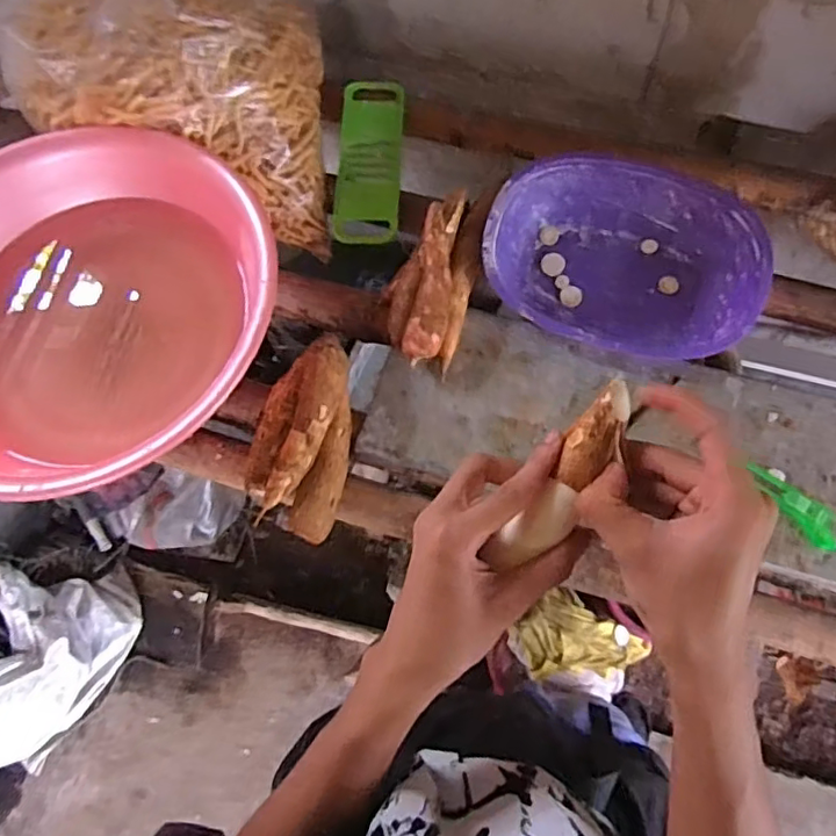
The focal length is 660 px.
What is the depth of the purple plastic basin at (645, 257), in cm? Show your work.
Opposite edges: (487, 217), (767, 300)
True span ≈ 33.6 cm
Apparent span = √((767 - 487)² + (300 - 217)²) = 292 px
Distance = focal length · true span / apparent span = 660 · 33.6 / 292 = 75.9 cm
